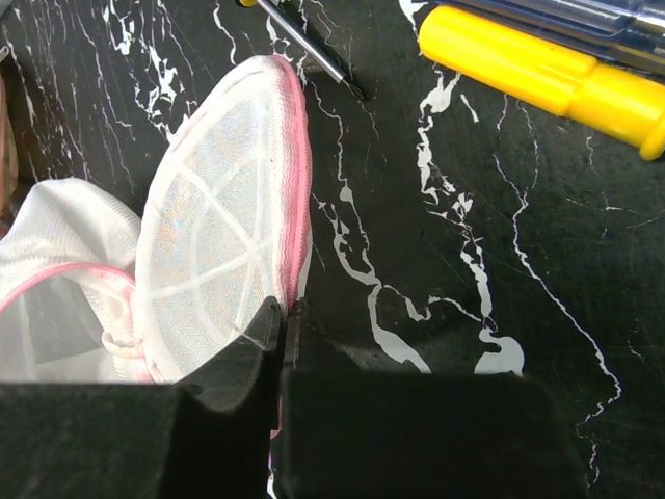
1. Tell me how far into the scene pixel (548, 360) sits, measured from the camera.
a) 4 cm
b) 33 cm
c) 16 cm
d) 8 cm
c
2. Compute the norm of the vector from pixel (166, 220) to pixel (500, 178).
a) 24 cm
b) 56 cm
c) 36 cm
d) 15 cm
d
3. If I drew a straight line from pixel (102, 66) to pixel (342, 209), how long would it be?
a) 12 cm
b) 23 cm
b
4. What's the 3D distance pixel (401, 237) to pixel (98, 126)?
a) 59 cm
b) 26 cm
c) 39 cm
b
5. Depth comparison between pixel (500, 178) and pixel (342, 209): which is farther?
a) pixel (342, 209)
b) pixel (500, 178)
a
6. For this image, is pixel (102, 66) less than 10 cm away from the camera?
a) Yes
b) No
b
